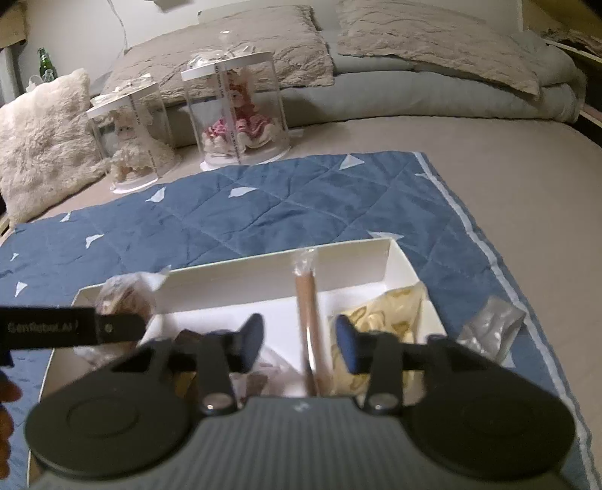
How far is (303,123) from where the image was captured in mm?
676

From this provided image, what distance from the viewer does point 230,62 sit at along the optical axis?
1.264 ft

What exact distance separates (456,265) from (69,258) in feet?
1.845

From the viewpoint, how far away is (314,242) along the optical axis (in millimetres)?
311

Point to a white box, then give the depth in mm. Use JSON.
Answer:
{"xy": [350, 269], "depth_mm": 246}

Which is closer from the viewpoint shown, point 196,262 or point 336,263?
point 336,263

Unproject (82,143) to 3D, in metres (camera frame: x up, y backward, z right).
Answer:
(0.312, -0.545, -0.604)

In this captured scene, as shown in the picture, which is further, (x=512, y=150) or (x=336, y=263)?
(x=512, y=150)

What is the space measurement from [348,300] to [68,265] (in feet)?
1.425

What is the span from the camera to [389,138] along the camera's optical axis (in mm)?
559

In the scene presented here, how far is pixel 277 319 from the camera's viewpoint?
24.2cm

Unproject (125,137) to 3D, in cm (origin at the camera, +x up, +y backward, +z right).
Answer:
(27.0, -50.2, -40.1)

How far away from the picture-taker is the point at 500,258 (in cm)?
26.2

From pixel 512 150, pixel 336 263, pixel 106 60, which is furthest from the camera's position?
pixel 106 60

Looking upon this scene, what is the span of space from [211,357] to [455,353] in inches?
3.05

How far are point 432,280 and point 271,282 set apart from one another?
0.155 metres

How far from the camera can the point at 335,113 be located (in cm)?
66.5

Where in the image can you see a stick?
(310,320)

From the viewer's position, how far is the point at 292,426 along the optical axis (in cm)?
5.0
